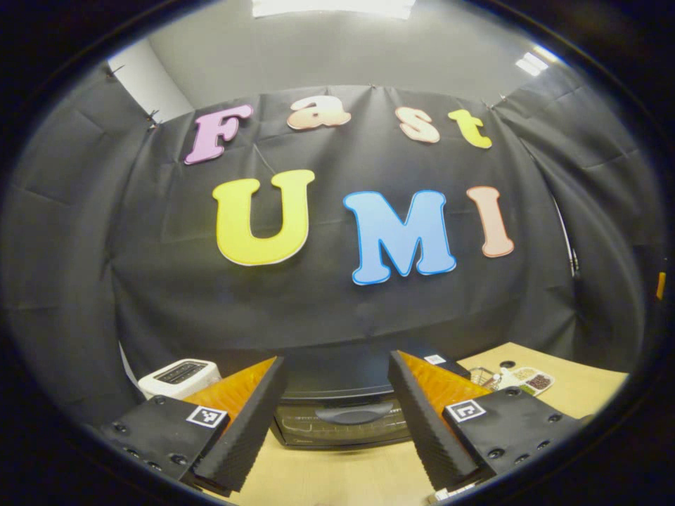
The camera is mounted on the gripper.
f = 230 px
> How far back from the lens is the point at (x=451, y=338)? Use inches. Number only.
26.1
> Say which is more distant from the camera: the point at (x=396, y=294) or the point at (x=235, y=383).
point at (x=396, y=294)
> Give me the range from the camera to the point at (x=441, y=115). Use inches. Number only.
33.6
